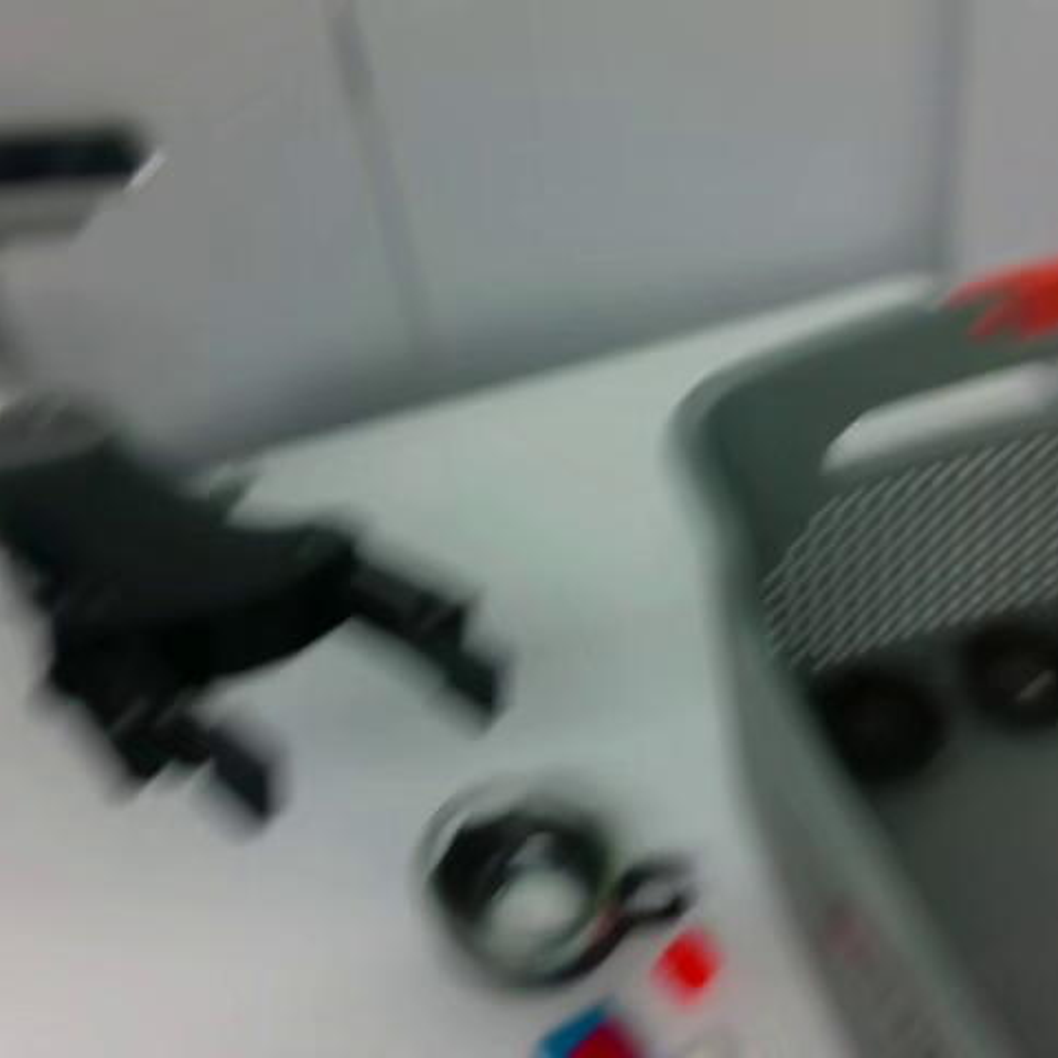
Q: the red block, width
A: 1 inch or so.
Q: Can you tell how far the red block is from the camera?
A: Around 19 inches.
